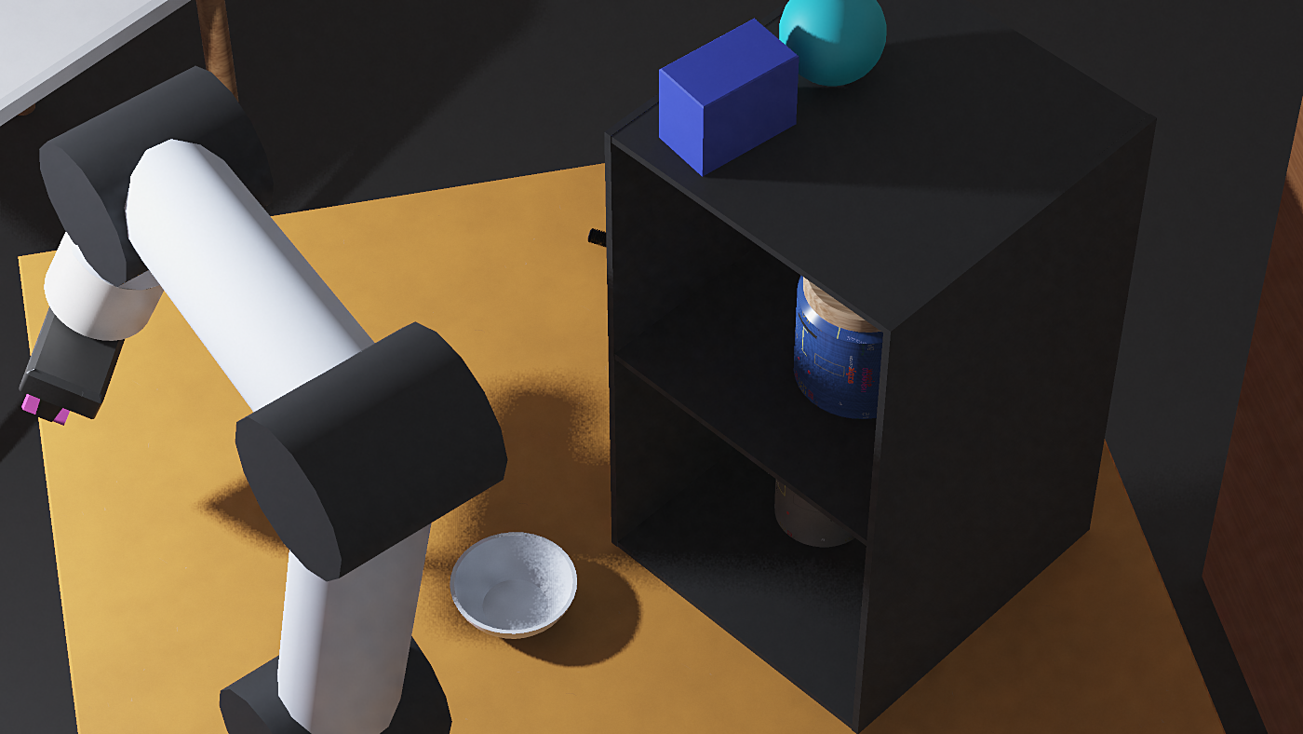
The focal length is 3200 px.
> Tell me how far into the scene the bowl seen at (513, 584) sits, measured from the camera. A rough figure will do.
2.3 m
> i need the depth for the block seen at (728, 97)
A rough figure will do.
1.9 m
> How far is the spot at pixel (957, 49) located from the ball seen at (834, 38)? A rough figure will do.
0.1 m
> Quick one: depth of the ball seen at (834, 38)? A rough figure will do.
2.0 m
